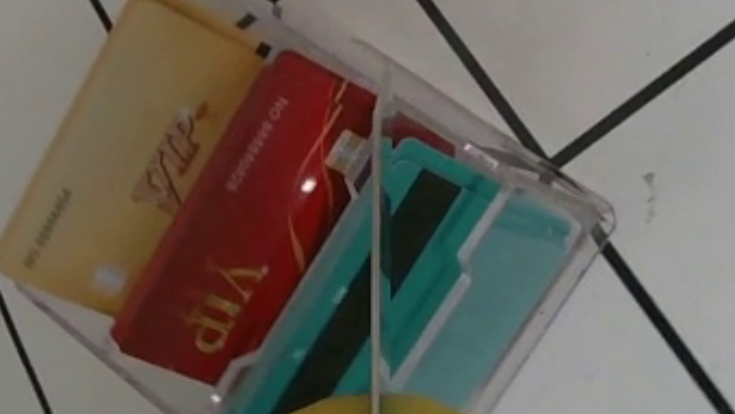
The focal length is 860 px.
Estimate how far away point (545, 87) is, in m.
0.240
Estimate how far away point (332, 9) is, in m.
0.273
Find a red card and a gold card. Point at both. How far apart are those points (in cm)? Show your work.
Red card: pixel (243, 233), depth: about 21.9 cm
Gold card: pixel (129, 152), depth: about 22.4 cm
Gap across the image: about 3.7 cm
Depth gap = 22.4 - 21.9 = 0.5 cm
Distance = sqrt(gap across the image^2 + depth gap^2) = sqrt(3.7^2 + 0.5^2) = 3.7 cm
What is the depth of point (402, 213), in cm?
20.7
